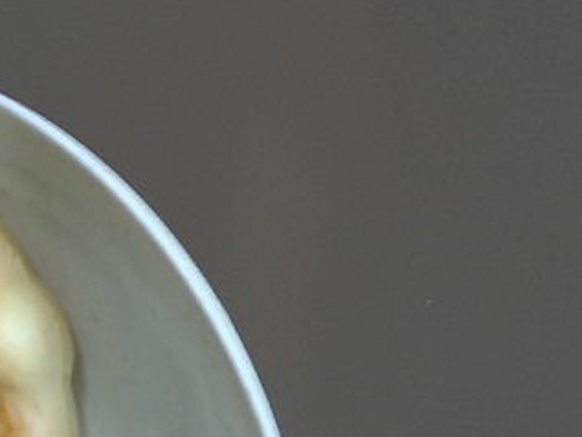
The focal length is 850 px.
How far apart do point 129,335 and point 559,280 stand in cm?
17.8

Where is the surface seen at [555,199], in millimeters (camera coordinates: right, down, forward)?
(90, -7, 297)

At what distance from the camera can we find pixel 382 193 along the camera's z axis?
1.024 ft

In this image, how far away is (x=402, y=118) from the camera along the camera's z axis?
30.6 cm

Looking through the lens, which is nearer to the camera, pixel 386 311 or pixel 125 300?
pixel 125 300

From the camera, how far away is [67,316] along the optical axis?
0.176 meters

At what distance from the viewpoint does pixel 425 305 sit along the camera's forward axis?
1.031 ft

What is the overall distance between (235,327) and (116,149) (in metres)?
0.085

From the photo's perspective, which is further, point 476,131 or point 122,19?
point 122,19

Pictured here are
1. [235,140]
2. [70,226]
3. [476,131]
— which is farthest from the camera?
[235,140]

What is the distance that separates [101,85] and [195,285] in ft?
0.635

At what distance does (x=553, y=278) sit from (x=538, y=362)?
30mm

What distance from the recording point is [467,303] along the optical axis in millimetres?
310

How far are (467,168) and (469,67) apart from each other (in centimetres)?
3.5

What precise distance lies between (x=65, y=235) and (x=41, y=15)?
0.644 feet

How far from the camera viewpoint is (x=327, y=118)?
31.4 cm

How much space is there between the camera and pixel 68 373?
0.173m

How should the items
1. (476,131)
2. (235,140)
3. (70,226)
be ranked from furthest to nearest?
1. (235,140)
2. (476,131)
3. (70,226)

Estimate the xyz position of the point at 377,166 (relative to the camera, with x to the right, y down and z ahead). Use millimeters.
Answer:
(31, -19, 311)

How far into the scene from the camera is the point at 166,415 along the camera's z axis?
173 mm

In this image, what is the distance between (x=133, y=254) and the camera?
167 millimetres

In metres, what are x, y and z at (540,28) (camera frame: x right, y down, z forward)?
(0.085, -0.065, 0.290)

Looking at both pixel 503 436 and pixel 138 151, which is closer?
pixel 503 436
